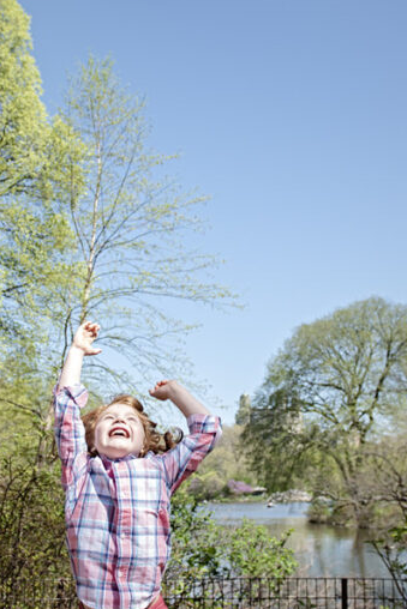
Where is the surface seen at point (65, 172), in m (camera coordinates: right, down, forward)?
(-2.07, -1.97, 11.59)

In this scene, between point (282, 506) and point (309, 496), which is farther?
point (282, 506)

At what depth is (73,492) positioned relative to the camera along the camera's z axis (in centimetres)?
240

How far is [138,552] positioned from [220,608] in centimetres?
374

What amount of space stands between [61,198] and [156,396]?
9423 millimetres

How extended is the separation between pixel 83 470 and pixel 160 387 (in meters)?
0.42

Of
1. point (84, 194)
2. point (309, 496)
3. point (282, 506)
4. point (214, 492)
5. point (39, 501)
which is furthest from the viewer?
point (282, 506)

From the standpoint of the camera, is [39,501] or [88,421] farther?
[39,501]

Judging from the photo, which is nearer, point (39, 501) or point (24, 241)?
point (39, 501)

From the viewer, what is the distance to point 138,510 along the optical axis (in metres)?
2.37

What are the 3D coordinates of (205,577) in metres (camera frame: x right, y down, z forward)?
(0.02, 2.08, 5.77)

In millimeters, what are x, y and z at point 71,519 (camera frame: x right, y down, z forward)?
(-412, 673, 2361)

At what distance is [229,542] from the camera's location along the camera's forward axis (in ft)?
19.6

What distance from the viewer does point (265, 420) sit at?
25061mm

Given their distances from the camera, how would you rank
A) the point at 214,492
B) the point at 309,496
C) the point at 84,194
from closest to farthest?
the point at 214,492, the point at 84,194, the point at 309,496

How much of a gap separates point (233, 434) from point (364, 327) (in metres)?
5.62

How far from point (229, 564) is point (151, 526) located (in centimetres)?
380

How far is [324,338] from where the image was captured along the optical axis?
25.4 metres

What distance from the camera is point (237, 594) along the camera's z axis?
5.77 meters

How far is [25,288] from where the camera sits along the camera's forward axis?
11699mm

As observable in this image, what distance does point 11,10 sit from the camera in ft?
44.5

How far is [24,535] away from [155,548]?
10.9 ft

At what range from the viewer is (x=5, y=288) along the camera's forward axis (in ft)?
39.1
